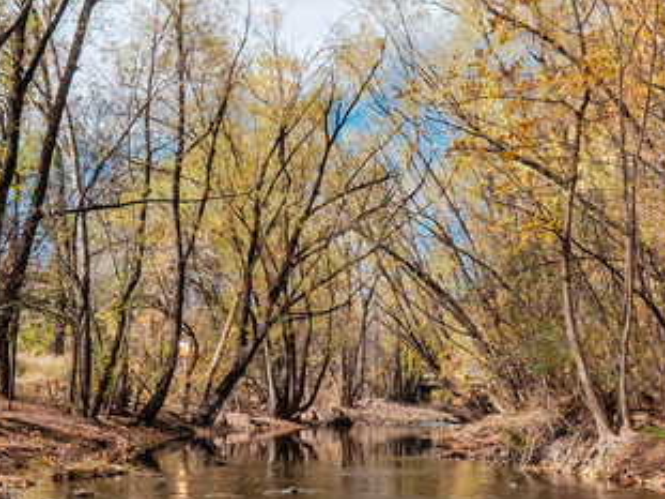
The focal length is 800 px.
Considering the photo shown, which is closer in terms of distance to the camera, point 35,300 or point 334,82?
point 35,300

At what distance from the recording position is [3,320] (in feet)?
52.6

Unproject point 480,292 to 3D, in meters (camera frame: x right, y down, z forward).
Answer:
(3.62, 1.15, 19.26)

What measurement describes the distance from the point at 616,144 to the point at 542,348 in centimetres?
481

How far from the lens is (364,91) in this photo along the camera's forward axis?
22861 millimetres

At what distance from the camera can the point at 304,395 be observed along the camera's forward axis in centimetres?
4027

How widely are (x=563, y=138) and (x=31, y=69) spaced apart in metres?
9.61

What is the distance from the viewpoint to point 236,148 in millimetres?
25581

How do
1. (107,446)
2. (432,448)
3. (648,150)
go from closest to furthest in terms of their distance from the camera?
(648,150) < (107,446) < (432,448)

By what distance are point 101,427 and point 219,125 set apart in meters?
8.98

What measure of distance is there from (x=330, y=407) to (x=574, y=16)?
97.5 feet

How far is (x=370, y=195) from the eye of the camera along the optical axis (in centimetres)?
2570

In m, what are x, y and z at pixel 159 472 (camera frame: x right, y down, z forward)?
(-3.26, 4.29, 14.82)

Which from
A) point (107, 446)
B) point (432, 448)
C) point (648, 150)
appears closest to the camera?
point (648, 150)

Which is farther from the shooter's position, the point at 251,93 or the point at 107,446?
the point at 251,93

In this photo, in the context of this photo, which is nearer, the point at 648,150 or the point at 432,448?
the point at 648,150

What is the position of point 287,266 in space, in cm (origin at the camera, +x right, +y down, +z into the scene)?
(-117, 61, 2190)

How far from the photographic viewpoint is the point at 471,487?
13.0 metres

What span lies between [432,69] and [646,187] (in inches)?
212

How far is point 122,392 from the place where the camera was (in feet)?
85.5

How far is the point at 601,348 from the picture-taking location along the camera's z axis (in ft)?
58.4

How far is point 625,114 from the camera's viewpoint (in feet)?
39.5

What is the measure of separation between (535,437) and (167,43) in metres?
14.5
